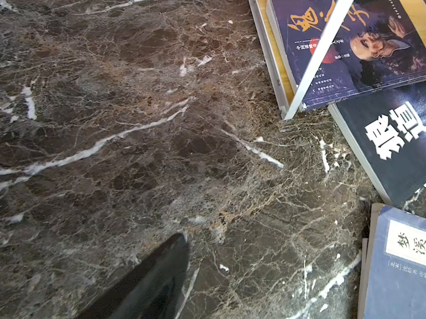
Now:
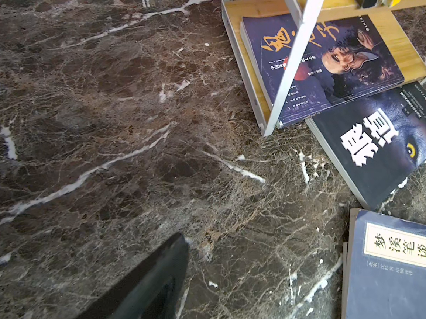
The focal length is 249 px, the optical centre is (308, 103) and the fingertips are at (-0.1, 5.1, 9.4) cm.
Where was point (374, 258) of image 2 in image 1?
[396, 258]
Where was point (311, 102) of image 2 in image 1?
[337, 87]
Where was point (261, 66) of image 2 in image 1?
[287, 45]
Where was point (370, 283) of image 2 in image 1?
[391, 285]
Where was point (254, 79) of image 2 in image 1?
[279, 58]
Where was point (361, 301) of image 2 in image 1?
[381, 303]
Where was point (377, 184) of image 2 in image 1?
[402, 181]
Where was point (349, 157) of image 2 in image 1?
[373, 149]
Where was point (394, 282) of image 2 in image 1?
[416, 286]
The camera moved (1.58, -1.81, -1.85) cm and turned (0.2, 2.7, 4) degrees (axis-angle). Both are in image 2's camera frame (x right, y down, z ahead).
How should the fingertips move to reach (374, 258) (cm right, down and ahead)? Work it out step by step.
Match in image 1: (396, 258)
Lens distortion: small
Without the rotation = (396, 258) rotated by (-0.2, -2.7, -4) degrees = (394, 251)
Parallax in x = 394 - 374 = 20 px
Pixels from centre = 394 - 308 = 86 px
Depth = (focal length * move right - pixels from centre * move ahead) / parallax = (249 * 1.58 - 86 * (-1.85)) / 20 = (393.42 - (-159.1)) / 20 = 552.52 / 20 = 27.6 cm
Right of the camera ~ 7.4 cm
Down from the camera ~ 16.1 cm
From the fingertips = (right, down, depth) - fingertips = (7.4, 16.1, 27.6) - (-0.1, 5.1, 9.4) = (7.5, 11.0, 18.2) cm
Between the fingers? no
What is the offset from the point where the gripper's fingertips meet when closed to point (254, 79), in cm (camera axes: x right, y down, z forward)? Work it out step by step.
Match in image 1: (279, 58)
Lens distortion: small, but non-square pixels can throw off triangulation
Estimated depth ~ 33.0 cm
Right of the camera ~ -7.0 cm
Down from the camera ~ -3.0 cm
From the fingertips = (right, down, depth) - fingertips = (-7.0, -3.0, 33.0) - (-0.1, 5.1, 9.4) = (-6.9, -8.1, 23.6) cm
Between the fingers? no
